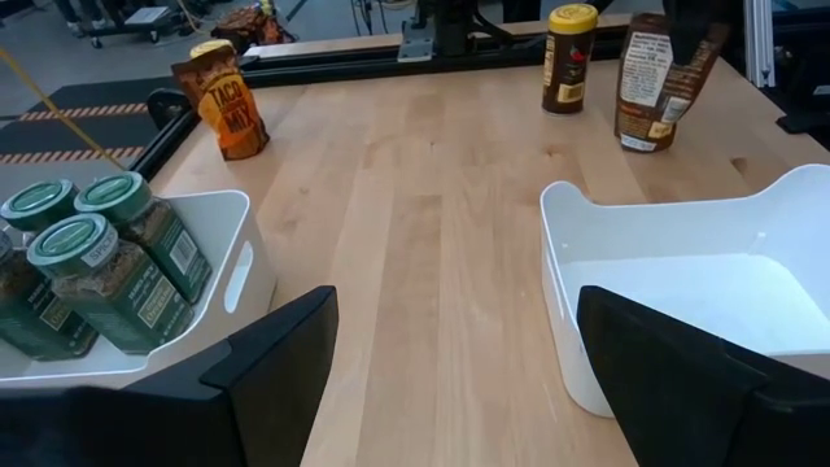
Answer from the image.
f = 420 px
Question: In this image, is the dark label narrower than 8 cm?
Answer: yes

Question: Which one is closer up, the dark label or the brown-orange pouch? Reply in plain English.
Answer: The brown-orange pouch is closest.

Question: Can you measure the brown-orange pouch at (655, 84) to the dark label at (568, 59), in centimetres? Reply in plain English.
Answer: It comes to 10.0 cm.

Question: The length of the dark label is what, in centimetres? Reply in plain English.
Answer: Looks like 8.3 cm.

